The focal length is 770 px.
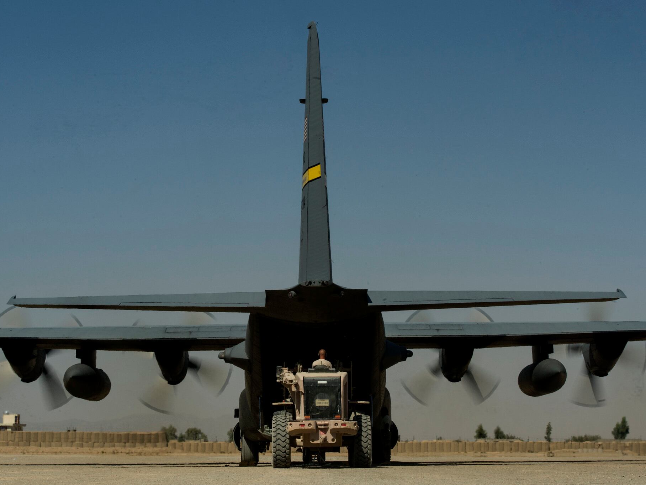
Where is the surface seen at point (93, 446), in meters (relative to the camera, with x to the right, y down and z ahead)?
(-11.23, 9.97, 37.30)

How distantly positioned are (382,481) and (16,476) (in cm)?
642

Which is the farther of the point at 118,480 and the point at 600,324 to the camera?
the point at 600,324

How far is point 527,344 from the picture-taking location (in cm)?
2287

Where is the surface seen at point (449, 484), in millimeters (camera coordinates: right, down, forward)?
(1725, 3297, 10455)

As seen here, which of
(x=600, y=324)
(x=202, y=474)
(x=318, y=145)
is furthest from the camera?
(x=600, y=324)

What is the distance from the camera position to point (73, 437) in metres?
37.8

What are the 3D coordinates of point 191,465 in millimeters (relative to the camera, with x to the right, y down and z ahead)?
(-3361, 5721, 19578)

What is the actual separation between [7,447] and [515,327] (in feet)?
85.2

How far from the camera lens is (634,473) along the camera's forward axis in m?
13.6

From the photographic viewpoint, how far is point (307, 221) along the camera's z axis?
620 inches

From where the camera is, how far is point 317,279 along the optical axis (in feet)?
47.3

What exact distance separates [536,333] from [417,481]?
36.1 feet

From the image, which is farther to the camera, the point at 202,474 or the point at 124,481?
the point at 202,474

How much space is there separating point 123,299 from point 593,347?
14362mm

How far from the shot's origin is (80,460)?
23632 millimetres

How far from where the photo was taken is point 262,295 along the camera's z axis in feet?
46.4

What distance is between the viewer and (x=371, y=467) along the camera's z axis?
52.0ft

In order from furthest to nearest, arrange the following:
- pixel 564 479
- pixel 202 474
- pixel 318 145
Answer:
pixel 318 145 → pixel 202 474 → pixel 564 479

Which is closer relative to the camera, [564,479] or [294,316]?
[564,479]

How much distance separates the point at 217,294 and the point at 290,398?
2945 mm

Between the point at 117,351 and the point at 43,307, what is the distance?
10431mm

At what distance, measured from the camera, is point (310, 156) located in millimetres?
16967
